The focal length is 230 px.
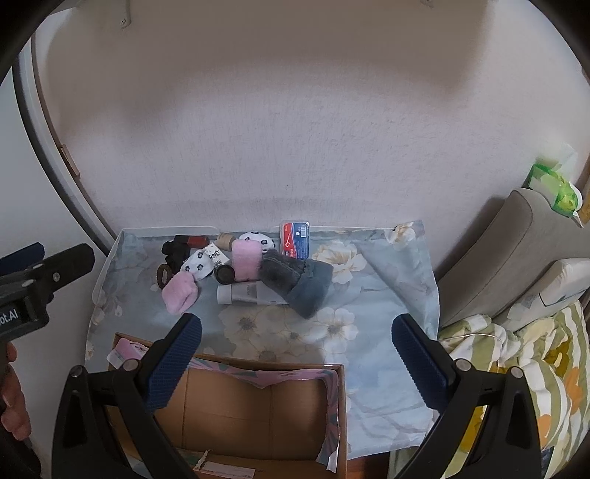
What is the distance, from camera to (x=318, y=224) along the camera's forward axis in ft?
1.449

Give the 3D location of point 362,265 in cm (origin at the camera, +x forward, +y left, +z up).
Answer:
(38.2, -11.7, -2.7)

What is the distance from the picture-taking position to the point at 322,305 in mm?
351

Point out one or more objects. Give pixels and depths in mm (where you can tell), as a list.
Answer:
- floral cloth [387, 294]
- striped blanket [535, 361]
- taller pink roll [246, 259]: 371 mm
- blue-red card pack [295, 239]: 395 mm
- white tube [246, 294]
- green tissue pack [553, 184]

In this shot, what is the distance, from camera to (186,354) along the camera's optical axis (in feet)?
0.290

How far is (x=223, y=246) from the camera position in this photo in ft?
1.359

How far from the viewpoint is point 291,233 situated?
400mm

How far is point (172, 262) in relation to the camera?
1.228 ft

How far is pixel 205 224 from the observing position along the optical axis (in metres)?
0.430

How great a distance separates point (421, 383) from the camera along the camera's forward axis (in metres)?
0.070

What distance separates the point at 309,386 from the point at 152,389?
0.842 ft

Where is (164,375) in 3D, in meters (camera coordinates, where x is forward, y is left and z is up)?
(0.068, 0.051, -0.050)
